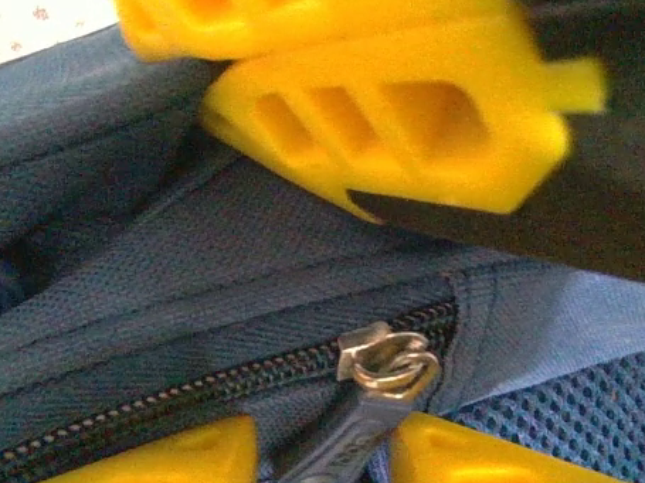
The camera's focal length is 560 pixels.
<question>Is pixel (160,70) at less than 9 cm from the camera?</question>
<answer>yes</answer>
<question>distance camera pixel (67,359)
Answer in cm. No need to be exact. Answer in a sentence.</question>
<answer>The distance between the lens and pixel (67,359) is 7 cm.</answer>
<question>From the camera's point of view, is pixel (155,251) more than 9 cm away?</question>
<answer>no</answer>
